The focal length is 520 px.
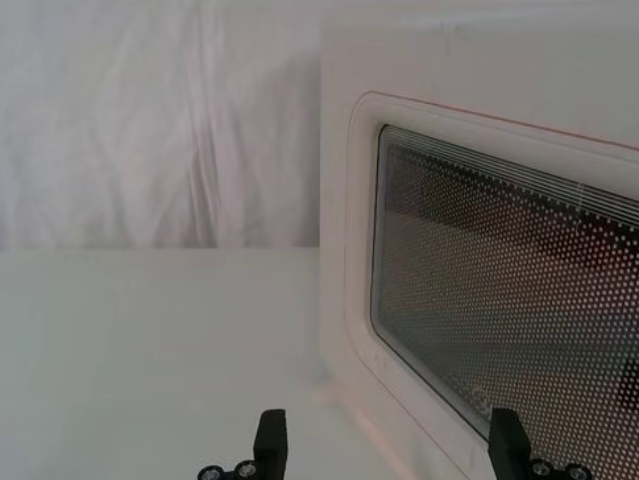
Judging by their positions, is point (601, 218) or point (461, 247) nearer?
point (601, 218)

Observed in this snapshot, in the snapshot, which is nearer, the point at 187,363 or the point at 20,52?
the point at 187,363

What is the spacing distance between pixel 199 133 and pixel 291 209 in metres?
0.15

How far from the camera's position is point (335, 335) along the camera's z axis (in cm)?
36.4

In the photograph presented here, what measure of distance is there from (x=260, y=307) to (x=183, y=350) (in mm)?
89

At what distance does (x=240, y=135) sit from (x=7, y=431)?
1.343ft

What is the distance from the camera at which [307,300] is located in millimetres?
517

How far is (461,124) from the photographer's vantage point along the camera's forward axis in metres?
0.21

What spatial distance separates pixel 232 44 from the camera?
24.40 inches

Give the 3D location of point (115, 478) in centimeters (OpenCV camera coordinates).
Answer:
(-12.3, 14.3, 32.0)

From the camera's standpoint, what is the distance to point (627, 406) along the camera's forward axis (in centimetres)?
16.7

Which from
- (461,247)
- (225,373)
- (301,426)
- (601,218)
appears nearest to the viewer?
(601,218)

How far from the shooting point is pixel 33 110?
638 millimetres

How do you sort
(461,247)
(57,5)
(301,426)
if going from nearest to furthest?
(461,247)
(301,426)
(57,5)

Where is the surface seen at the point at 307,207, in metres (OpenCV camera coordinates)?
(-0.015, -0.042, 0.694)

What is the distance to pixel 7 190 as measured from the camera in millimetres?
673

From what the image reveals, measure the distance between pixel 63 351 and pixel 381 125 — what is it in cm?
33.5

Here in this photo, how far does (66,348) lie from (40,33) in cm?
37.5

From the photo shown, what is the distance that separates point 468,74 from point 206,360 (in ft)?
1.03

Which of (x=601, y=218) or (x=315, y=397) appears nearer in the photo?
(x=601, y=218)

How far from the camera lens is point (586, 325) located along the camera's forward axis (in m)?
0.18

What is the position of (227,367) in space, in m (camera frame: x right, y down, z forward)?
(-0.073, 0.101, 0.418)

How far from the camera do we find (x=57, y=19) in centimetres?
60.5
